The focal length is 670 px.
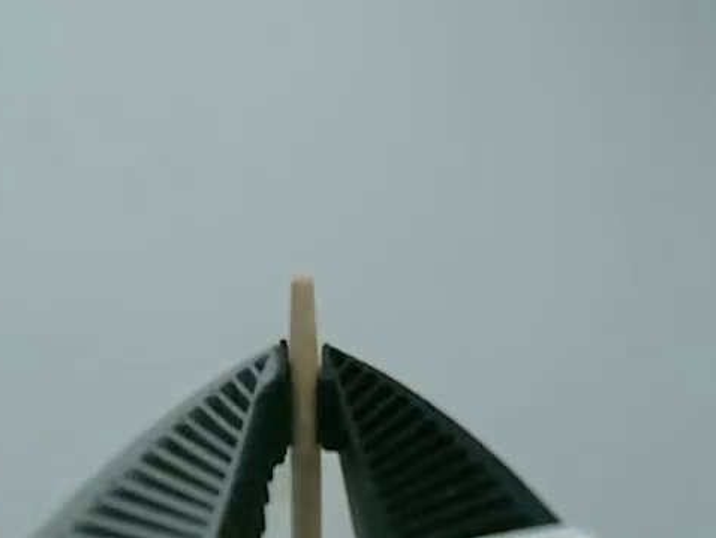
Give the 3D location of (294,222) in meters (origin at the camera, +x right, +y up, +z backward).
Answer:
(-0.046, 0.034, -0.492)

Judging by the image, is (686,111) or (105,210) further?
(686,111)

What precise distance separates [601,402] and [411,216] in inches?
8.90

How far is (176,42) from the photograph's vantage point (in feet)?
1.557

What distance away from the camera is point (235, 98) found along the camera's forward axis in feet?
1.586

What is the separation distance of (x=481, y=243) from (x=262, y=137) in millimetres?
189

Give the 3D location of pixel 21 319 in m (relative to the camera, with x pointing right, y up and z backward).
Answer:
(-0.212, -0.032, -0.430)

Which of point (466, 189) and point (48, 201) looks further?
point (466, 189)

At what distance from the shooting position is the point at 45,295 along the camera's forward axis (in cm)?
43.7

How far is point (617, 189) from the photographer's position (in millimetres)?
568

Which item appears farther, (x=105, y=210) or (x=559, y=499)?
(x=559, y=499)

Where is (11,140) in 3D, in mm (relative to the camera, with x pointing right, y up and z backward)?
(-227, 84, -443)

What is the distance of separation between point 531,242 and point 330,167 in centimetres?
17.6

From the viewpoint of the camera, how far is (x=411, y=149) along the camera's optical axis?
0.519 metres

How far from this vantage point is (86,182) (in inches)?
17.84

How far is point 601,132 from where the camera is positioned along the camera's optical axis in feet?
1.847

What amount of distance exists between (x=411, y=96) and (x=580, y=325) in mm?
234

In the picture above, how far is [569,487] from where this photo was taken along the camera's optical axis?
55.8 centimetres

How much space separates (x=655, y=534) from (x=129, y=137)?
20.82 inches

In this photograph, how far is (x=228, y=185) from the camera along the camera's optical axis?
1.573 feet

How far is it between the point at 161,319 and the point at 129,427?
0.235 feet
